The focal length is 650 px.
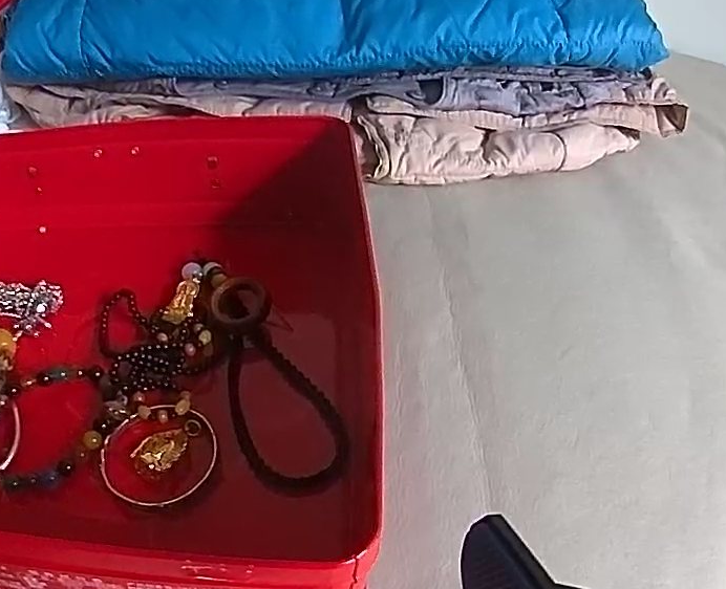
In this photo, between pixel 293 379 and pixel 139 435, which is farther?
pixel 293 379

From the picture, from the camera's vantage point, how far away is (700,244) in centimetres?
38.1

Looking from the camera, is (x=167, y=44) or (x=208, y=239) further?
(x=167, y=44)

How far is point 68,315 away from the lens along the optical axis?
0.30m

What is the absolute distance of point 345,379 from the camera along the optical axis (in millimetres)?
278

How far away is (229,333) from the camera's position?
28.8cm

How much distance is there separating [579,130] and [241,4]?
0.775 feet

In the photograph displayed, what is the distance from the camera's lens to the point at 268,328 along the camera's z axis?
299 millimetres

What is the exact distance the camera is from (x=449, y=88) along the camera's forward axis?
15.71 inches

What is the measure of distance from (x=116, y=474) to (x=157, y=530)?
31 millimetres

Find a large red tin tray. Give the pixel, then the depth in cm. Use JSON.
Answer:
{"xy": [57, 574], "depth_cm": 15.7}

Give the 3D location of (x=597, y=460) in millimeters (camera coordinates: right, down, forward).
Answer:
(104, 68, 260)

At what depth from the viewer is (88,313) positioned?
0.30 meters

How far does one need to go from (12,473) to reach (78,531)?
1.55 inches

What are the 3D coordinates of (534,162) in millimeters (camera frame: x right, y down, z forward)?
(111, -83, 396)

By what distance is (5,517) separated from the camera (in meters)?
0.21

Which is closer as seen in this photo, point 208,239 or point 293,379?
point 293,379

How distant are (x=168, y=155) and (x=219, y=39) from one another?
11.2 cm
